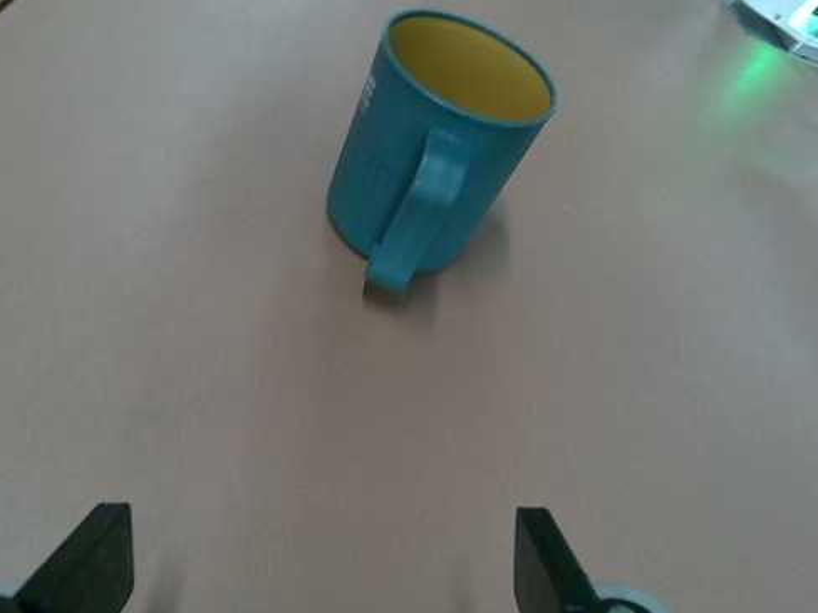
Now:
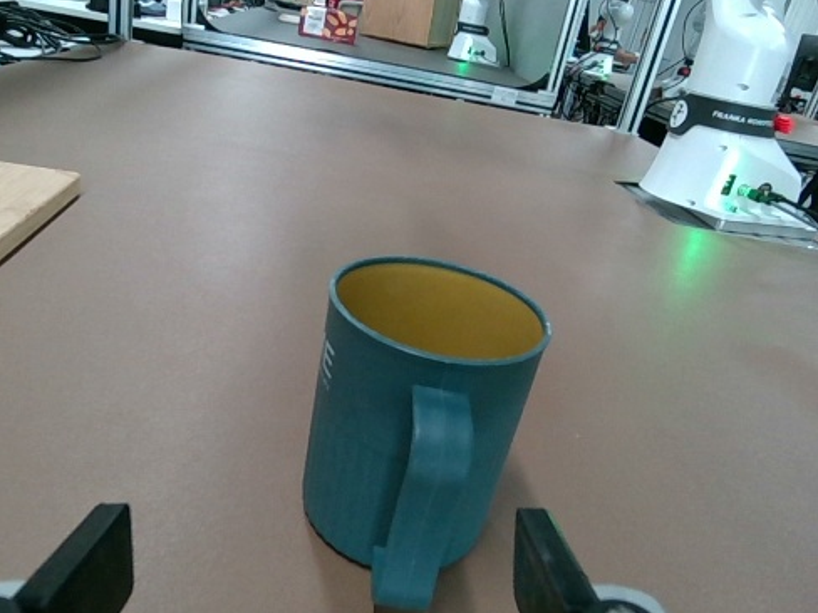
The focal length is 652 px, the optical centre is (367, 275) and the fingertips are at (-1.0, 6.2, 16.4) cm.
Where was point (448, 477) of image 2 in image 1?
[438, 201]
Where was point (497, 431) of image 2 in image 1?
[488, 177]
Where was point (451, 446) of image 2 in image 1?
[446, 178]
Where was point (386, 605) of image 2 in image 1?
[373, 282]
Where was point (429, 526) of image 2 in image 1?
[417, 233]
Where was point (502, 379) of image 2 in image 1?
[501, 138]
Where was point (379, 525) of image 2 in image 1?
[381, 227]
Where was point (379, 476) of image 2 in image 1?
[389, 191]
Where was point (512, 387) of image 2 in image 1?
[509, 146]
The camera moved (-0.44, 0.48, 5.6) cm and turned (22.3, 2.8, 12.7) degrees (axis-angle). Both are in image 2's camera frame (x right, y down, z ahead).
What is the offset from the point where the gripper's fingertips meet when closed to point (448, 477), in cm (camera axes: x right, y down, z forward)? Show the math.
Same point in image 1: (438, 201)
Lens distortion: small
Corrected for the turn = (438, 201) rotated by (-22.3, -2.8, -12.7) degrees = (418, 447)
Disparity in x = 418 - 448 = -30 px
Pixels from centre = 418 - 367 = 51 px
Depth = (focal length * move right - pixels from centre * move ahead) / disparity = (652 * (-0.44) - 51 * 5.6) / (-30) = (-286.88 - 285.6) / (-30) = -572.48 / (-30) = 19.1 cm
Right of the camera = (x - centre x) * depth / focal length = (448 - 367) * 19.1 / 652 = 2.4 cm
Down from the camera = (y - centre y) * depth / focal length = (477 - 275) * 19.1 / 652 = 5.9 cm
Offset = (right, down, depth) - fingertips = (2.4, 5.9, 19.1) - (-1.0, 6.2, 16.4) = (3.4, -0.3, 2.7) cm
Would the fingertips close on that exact spot? no
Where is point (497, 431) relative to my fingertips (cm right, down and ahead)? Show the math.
Same point in image 1: (488, 177)
Lens distortion: small
Corrected for the turn = (488, 177) rotated by (-22.3, -2.8, -12.7) degrees = (460, 411)
Disparity in x = 460 - 497 = -37 px
Pixels from centre = 460 - 367 = 93 px
Depth = (focal length * move right - pixels from centre * move ahead) / disparity = (652 * (-0.44) - 93 * 5.6) / (-37) = (-286.88 - 520.8) / (-37) = -807.68 / (-37) = 21.8 cm
Right of the camera = (x - centre x) * depth / focal length = (497 - 367) * 21.8 / 652 = 4.3 cm
Down from the camera = (y - centre y) * depth / focal length = (431 - 275) * 21.8 / 652 = 5.2 cm
Offset = (right, down, depth) - fingertips = (4.3, 5.2, 21.8) - (-1.0, 6.2, 16.4) = (5.3, -1.0, 5.4) cm
Would the fingertips close on that exact spot? no
